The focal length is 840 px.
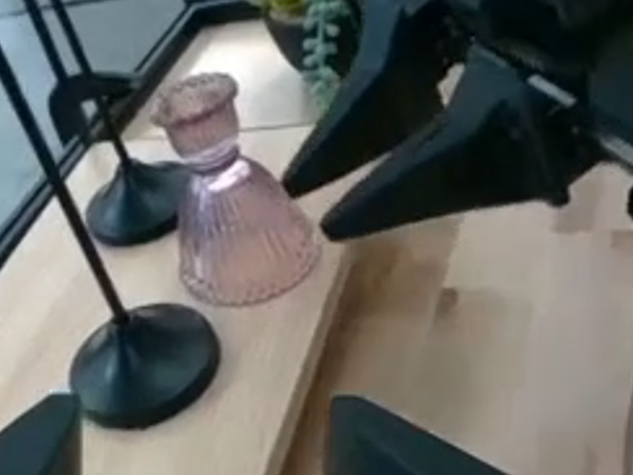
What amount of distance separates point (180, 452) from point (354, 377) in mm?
104

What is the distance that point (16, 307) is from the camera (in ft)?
1.38

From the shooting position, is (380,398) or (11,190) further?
(11,190)

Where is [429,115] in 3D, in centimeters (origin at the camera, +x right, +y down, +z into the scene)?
(4.1, -4.7, 34.5)

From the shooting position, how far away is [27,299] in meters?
0.42

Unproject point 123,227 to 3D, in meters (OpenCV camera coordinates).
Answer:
(-0.103, -0.006, 0.440)

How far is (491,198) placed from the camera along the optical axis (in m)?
0.31

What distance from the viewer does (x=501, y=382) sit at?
381mm

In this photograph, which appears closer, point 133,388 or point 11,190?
point 133,388

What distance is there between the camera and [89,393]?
34.7 centimetres

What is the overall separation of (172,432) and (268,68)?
1.277 ft

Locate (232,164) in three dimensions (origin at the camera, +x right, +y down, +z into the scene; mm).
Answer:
(-39, -33, 383)

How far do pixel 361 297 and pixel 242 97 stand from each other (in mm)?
250

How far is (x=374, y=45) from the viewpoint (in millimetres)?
325

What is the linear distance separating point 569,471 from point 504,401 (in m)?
0.04

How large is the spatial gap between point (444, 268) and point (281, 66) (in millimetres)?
273

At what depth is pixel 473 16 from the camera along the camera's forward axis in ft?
1.03

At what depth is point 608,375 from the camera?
37.4cm

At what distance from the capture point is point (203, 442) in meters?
0.33

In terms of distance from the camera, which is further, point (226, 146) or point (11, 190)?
point (11, 190)

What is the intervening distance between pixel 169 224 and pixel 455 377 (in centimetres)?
16.0
